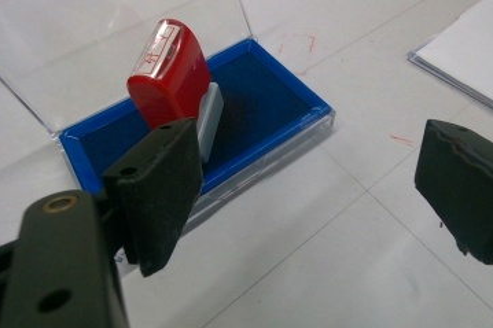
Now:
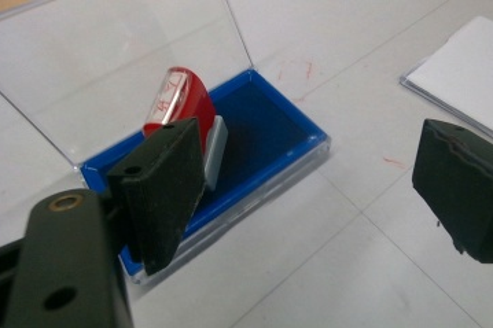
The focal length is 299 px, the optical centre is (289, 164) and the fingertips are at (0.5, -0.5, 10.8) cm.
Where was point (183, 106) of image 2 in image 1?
[174, 61]
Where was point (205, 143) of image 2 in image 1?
[198, 109]
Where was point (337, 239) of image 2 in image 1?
[340, 219]
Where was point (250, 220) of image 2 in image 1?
[246, 196]
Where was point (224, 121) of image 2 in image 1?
[220, 89]
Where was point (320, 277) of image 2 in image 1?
[322, 259]
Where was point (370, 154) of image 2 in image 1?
[376, 131]
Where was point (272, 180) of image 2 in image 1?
[270, 155]
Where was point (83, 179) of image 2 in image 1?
[62, 149]
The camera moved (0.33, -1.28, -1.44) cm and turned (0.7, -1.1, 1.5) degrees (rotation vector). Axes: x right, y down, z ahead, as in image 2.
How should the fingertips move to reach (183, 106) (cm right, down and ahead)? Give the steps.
In image 1: (174, 61)
Lens distortion: small
Corrected for the turn = (174, 61) rotated by (-0.7, 1.1, -1.5) degrees = (178, 69)
Shift in y = 69 − 106 = -37 px
Pixels from centre = 69 − 164 = -95 px
Depth = (focal length × move down − pixels from centre × move ahead) / shift = (299 × (-1.28) − (-95) × (-1.44)) / (-37) = (-382.72 − 136.8) / (-37) = -519.52 / (-37) = 14.0 cm
Right of the camera = (x − centre x) × depth / focal length = (183 − 289) × 14.0 / 299 = -5.0 cm
Down from the camera = (y − centre y) × depth / focal length = (106 − 164) × 14.0 / 299 = -2.7 cm
From the fingertips = (right, down, depth) − fingertips = (-5.0, -2.7, 14.0) − (0.5, -0.5, 10.8) = (-5.5, -2.2, 3.2) cm
Between the fingers? no
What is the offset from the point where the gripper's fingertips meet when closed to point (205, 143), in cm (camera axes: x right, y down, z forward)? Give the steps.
In image 1: (198, 109)
Lens distortion: small
Corrected for the turn = (198, 109) rotated by (-0.7, 1.1, -1.5) degrees = (203, 115)
Shift in y = 115 − 143 = -28 px
Pixels from centre = 115 − 164 = -49 px
Depth = (focal length × move down − pixels from centre × move ahead) / shift = (299 × (-1.28) − (-49) × (-1.44)) / (-28) = (-382.72 − 70.56) / (-28) = -453.28 / (-28) = 16.2 cm
Right of the camera = (x − centre x) × depth / focal length = (205 − 289) × 16.2 / 299 = -4.6 cm
Down from the camera = (y − centre y) × depth / focal length = (143 − 164) × 16.2 / 299 = -1.1 cm
From the fingertips = (right, down, depth) − fingertips = (-4.6, -1.1, 16.2) − (0.5, -0.5, 10.8) = (-5.1, -0.6, 5.4) cm
Between the fingers? no
